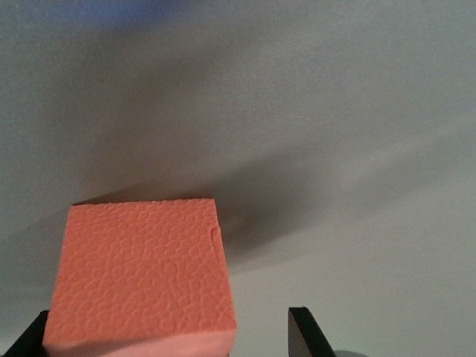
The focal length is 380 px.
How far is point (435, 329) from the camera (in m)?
0.27
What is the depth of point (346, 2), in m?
0.12
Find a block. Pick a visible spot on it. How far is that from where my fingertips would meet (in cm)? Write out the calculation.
Where the fingertips would meet: pixel (176, 313), depth: about 16.4 cm
Block: pixel (141, 328), depth: about 11.7 cm
Forward = object depth - fingertip depth = 11.7 - 16.4 = -4.7 cm
Right of the fingertips: about -0.8 cm
Down from the fingertips: about -1.3 cm
Total distance = sqrt(forward^2 + right^2 + down^2) = sqrt((-4.7)^2 + (-0.8)^2 + (-1.3)^2) = 4.9 cm
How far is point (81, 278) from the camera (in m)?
0.13
